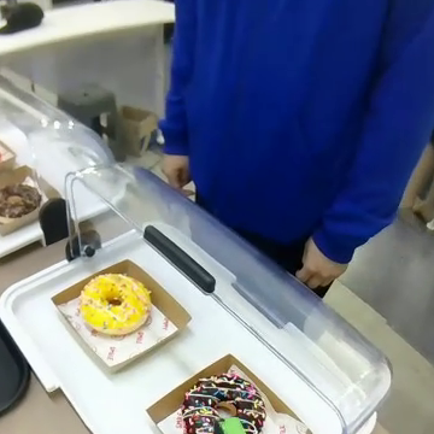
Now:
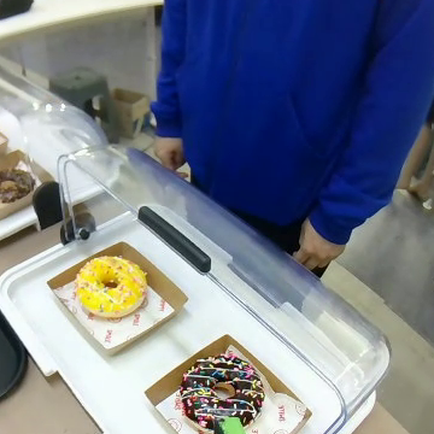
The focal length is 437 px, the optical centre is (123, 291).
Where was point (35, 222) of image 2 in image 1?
[41, 238]
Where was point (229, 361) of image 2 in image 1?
[231, 380]
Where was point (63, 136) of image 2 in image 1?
[70, 154]
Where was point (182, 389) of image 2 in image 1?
[184, 408]
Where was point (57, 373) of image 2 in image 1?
[59, 388]
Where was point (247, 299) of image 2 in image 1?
[250, 320]
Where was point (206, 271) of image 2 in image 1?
[210, 291]
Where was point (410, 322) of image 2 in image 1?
[412, 343]
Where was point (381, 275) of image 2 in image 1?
[384, 296]
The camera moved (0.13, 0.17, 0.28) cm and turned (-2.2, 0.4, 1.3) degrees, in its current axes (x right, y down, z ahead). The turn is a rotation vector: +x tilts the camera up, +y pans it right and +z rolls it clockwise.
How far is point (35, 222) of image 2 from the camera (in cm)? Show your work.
Same point in image 1: (41, 238)
Lens distortion: small
Corrected for the turn = (41, 238) rotated by (2.2, -0.4, -1.3) degrees = (36, 223)
Disparity in x = 36 − 35 = 1 px, too small to triangulate
Depth ≈ 67.9 cm
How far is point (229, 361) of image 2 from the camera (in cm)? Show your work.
Same point in image 1: (231, 380)
Lens distortion: small
Corrected for the turn = (231, 380) rotated by (2.2, -0.4, -1.3) degrees = (229, 360)
Disparity in y = 360 − 361 = -1 px, too small to triangulate
Depth ≈ 47.1 cm
